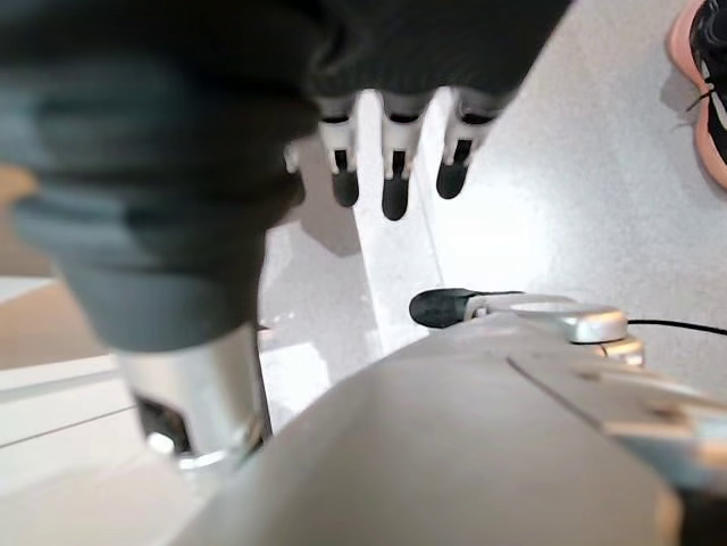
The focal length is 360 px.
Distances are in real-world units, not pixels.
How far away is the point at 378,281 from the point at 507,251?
0.22 metres

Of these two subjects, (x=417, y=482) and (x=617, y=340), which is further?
(x=617, y=340)

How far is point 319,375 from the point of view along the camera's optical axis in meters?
0.70

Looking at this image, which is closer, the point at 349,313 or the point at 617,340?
the point at 617,340

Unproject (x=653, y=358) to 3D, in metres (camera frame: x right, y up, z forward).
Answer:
(0.447, -0.099, 0.523)

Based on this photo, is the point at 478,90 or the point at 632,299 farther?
the point at 632,299

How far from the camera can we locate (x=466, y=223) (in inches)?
24.36

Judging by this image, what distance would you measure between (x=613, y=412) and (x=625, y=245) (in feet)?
1.96

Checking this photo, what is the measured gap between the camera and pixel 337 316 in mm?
690

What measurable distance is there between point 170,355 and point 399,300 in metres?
0.59

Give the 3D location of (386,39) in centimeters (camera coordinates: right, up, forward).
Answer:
(0.7, 4.3, 6.2)

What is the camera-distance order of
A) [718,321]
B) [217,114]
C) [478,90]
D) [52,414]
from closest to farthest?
[217,114] < [478,90] < [52,414] < [718,321]

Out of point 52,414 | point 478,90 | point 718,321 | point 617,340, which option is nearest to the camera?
point 478,90

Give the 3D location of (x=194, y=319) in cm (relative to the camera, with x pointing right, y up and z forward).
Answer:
(-2.8, -0.5, 6.7)

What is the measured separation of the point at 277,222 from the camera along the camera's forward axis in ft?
0.23

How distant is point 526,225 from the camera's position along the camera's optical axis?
0.59 meters

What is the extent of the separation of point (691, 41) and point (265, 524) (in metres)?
0.72

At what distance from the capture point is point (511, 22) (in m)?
0.07

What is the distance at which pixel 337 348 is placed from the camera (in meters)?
0.69

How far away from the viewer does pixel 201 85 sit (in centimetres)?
4.8

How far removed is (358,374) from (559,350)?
8.7 cm

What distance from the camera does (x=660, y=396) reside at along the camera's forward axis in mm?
82

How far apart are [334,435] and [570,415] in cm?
5.3
